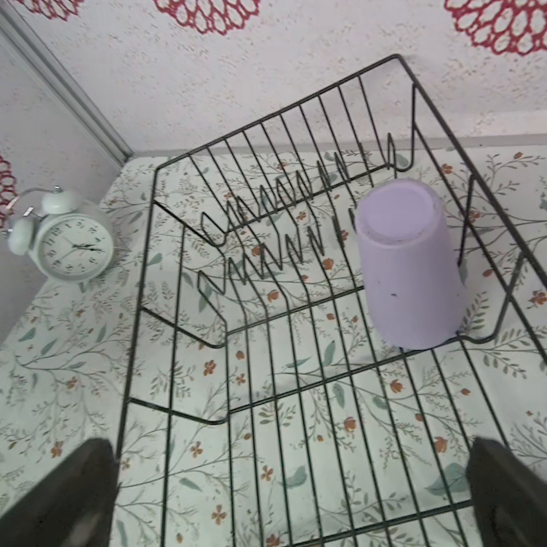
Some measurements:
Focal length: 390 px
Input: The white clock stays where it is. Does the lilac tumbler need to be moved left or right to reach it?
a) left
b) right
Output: a
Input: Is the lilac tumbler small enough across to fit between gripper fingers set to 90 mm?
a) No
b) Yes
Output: b
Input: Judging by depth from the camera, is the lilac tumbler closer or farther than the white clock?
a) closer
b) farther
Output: a
